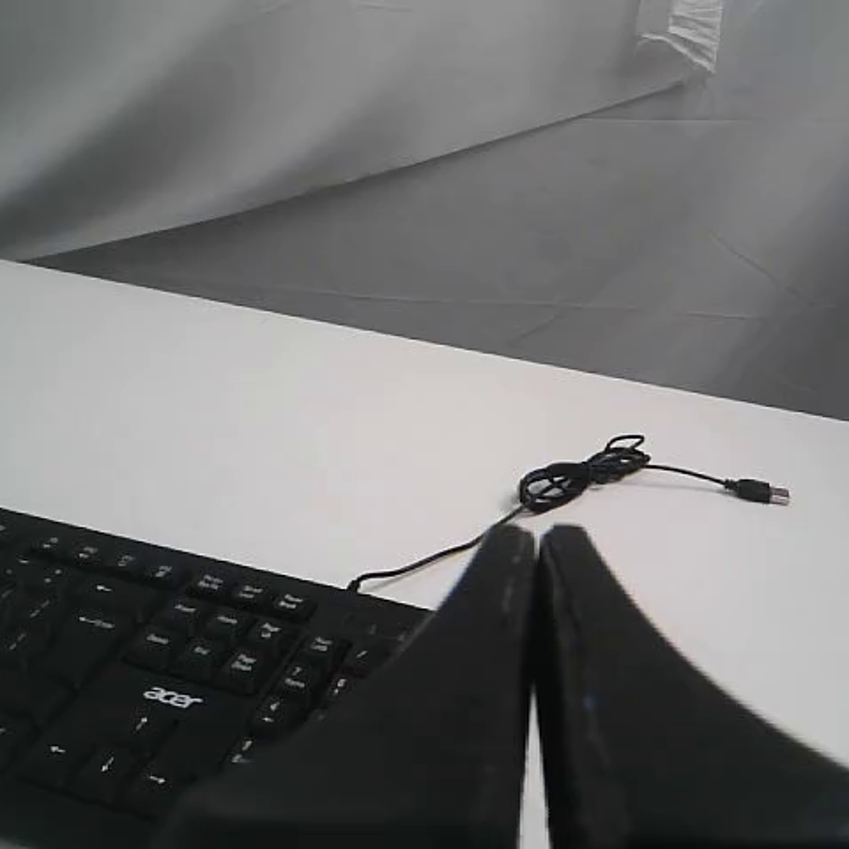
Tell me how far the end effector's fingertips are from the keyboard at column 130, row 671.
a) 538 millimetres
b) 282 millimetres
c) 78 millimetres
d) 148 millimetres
b) 282 millimetres
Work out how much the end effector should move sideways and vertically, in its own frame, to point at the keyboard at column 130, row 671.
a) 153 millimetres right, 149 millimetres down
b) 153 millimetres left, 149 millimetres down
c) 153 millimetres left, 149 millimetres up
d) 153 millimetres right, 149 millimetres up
b) 153 millimetres left, 149 millimetres down
